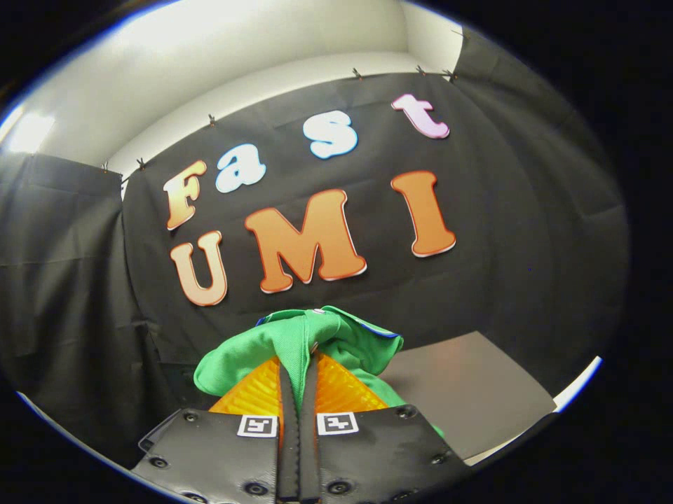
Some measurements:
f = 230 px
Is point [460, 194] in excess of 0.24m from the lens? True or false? true
